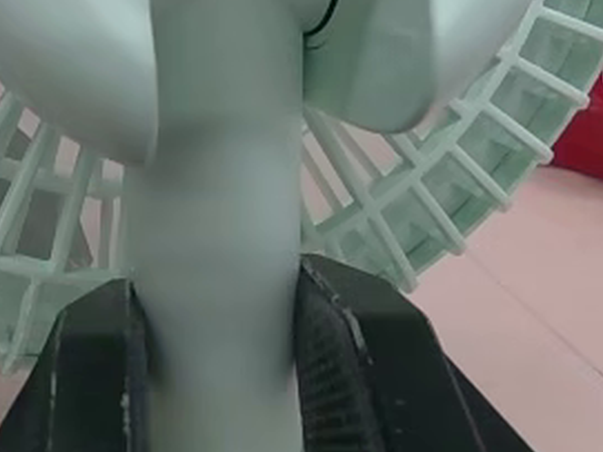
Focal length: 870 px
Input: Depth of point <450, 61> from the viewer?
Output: ~73 mm
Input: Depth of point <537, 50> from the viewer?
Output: ~128 mm
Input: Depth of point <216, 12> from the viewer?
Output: ~78 mm
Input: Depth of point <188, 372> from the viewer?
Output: ~93 mm
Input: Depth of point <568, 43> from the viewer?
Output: ~128 mm
